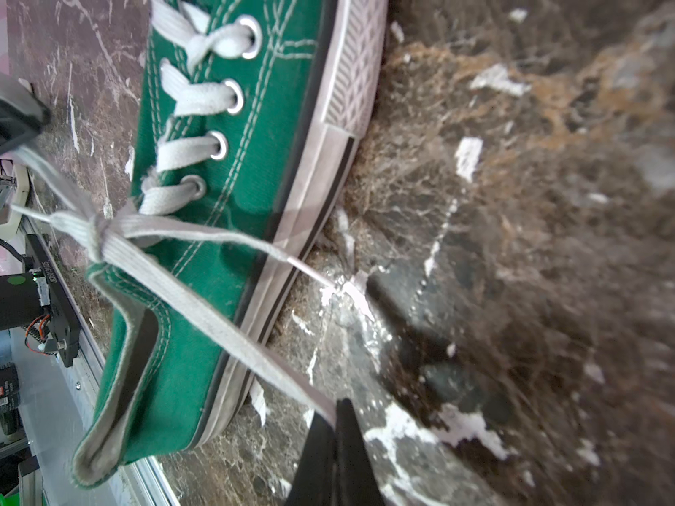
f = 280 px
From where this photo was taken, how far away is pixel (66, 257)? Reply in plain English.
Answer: In camera coordinates, pixel (66, 257) has a depth of 0.335 metres.
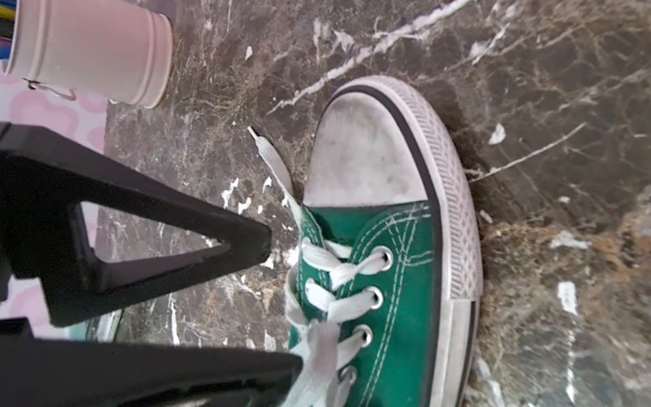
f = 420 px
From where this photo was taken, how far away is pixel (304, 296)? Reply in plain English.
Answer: In camera coordinates, pixel (304, 296) has a depth of 0.200 metres.
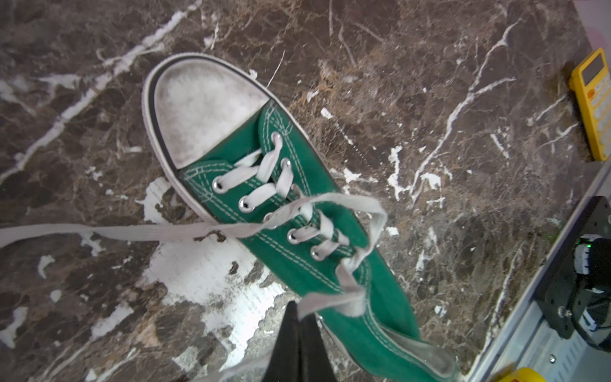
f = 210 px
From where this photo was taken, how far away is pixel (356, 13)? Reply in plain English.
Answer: In camera coordinates, pixel (356, 13) has a depth of 0.207 metres.
